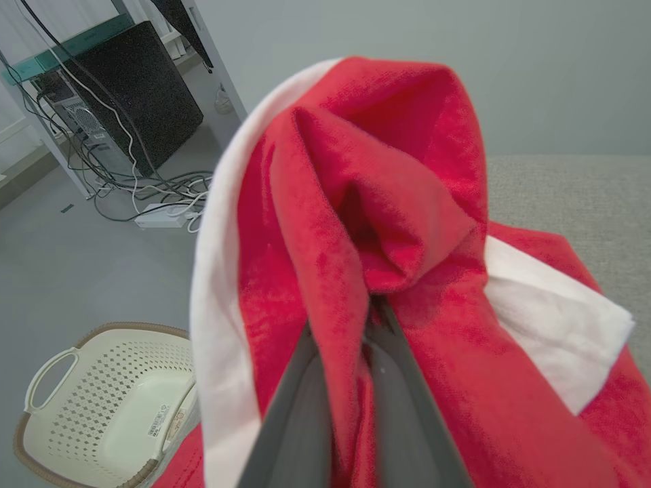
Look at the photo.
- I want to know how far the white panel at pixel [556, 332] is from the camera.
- 9.9 centimeters
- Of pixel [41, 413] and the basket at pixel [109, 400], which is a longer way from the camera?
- the basket at pixel [109, 400]
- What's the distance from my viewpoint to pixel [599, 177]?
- 22.4 centimeters
